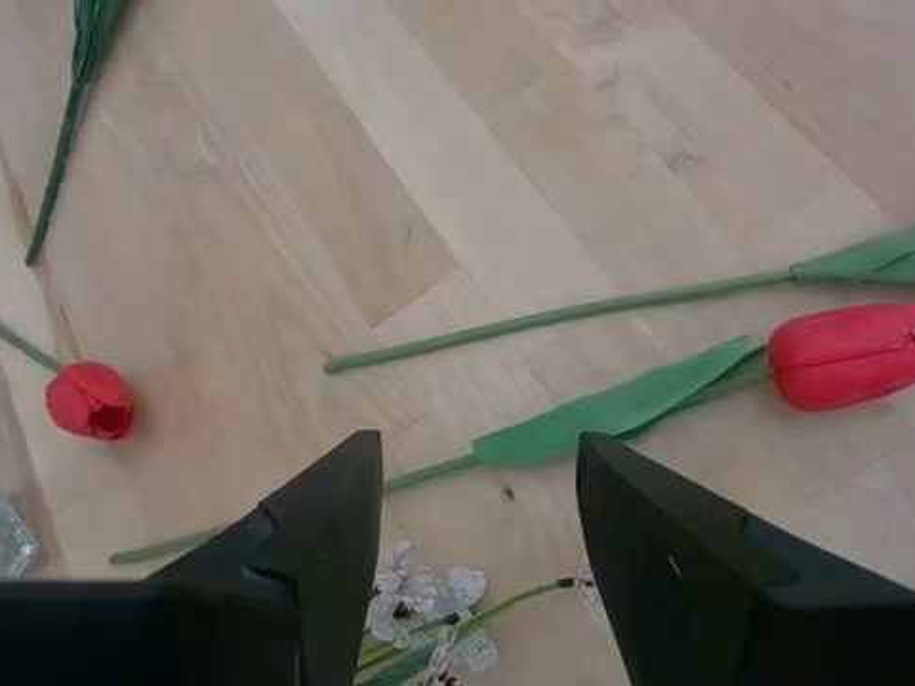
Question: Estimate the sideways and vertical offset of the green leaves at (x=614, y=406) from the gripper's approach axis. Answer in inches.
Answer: It's 2.4 in right and 1.9 in down in the gripper's frame.

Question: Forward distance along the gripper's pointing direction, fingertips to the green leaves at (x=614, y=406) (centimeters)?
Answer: About 11.5 cm along the axis.

